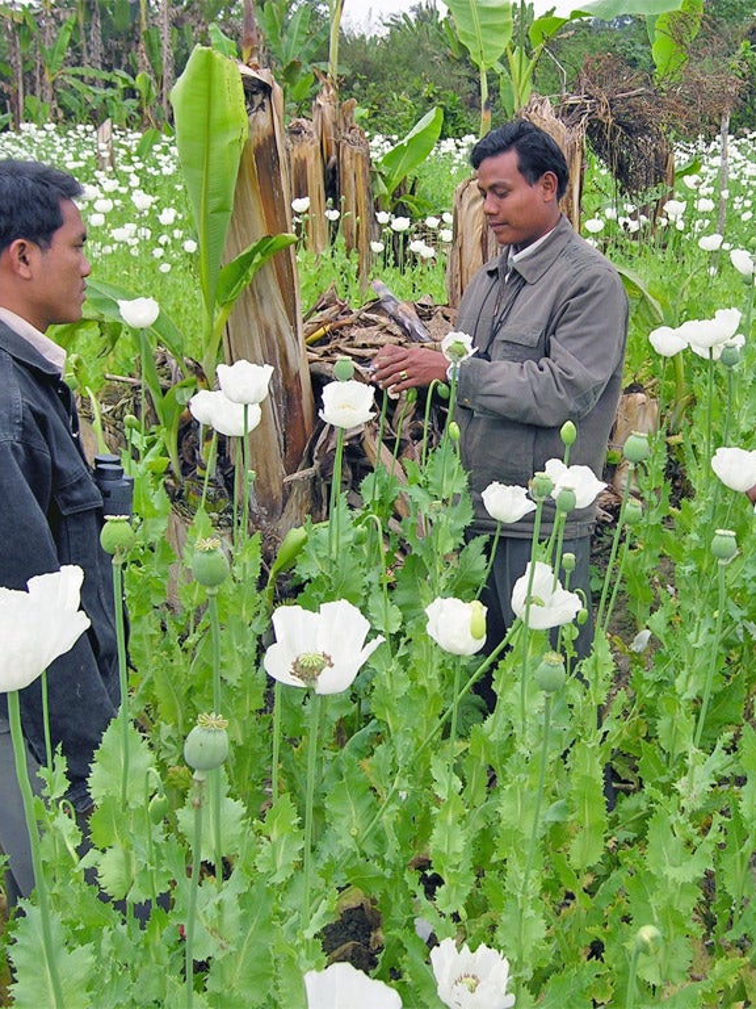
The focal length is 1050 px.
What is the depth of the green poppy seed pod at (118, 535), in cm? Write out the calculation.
Edge pixels: (118, 516), (118, 559)
Physical size ≈ 5.6 cm
Apparent size = 559 - 516 = 43 px
Depth = focal length * physical size / apparent size = 1050 * 5.6 / 43 = 136.7 cm
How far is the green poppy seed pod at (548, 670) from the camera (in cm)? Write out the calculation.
Edge pixels: (551, 651), (551, 693)
Physical size ≈ 5.9 cm
Apparent size = 693 - 651 = 42 px
Depth = focal length * physical size / apparent size = 1050 * 5.9 / 42 = 147.5 cm
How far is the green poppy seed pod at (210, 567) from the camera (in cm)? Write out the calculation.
Edge pixels: (210, 537), (210, 591)
Physical size ≈ 6.8 cm
Apparent size = 591 - 537 = 54 px
Depth = focal length * physical size / apparent size = 1050 * 6.8 / 54 = 132.2 cm
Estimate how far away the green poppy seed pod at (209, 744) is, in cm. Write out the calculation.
Edge pixels: (205, 714), (205, 774)
Physical size ≈ 6.1 cm
Apparent size = 774 - 714 = 60 px
Depth = focal length * physical size / apparent size = 1050 * 6.1 / 60 = 106.8 cm
